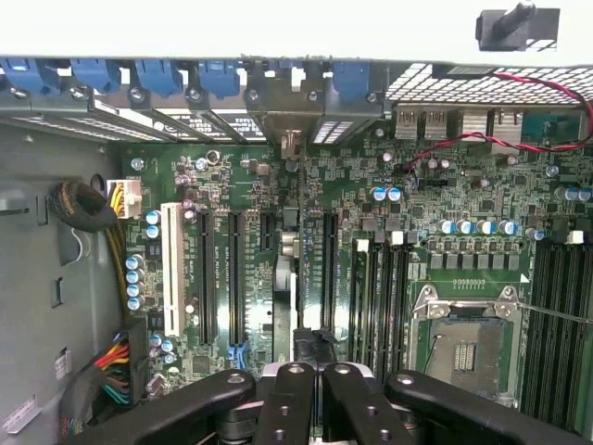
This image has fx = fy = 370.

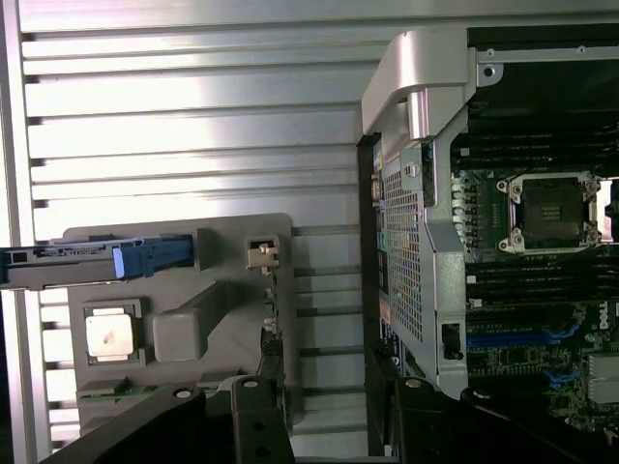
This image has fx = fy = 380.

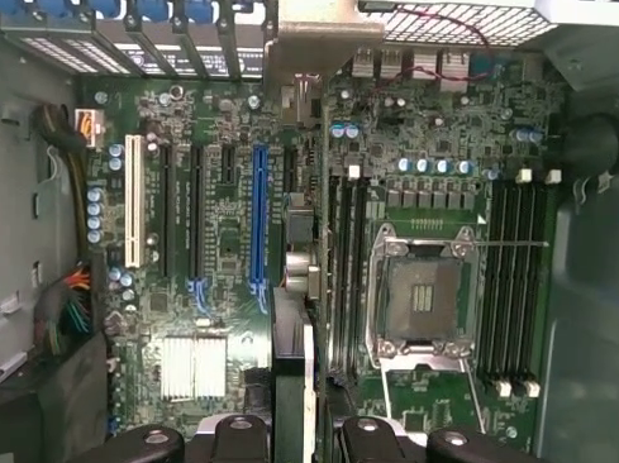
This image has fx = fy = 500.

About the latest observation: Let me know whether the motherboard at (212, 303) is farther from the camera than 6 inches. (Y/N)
Y

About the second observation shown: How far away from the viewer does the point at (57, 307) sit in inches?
The camera is 14.6 inches from the point at (57, 307).

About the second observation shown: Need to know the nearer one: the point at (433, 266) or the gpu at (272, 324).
The point at (433, 266) is closer to the camera.

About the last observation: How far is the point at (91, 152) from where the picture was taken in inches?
The point at (91, 152) sits about 12.6 inches away.

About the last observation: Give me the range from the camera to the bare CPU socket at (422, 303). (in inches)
The depth is 13.9 inches.

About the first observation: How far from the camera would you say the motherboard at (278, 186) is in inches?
The camera is 9.4 inches from the motherboard at (278, 186).

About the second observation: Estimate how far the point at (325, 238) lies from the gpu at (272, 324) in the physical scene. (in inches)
approx 4.4 inches

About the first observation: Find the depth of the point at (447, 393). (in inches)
Approximately 3.7 inches.

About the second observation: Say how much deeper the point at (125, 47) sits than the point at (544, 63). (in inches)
Just about 6.2 inches.

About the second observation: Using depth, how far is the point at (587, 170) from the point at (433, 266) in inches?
It's about 10.0 inches.

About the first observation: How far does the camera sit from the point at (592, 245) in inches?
Somewhere near 9.3 inches.

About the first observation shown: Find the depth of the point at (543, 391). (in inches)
It's 9.9 inches away.

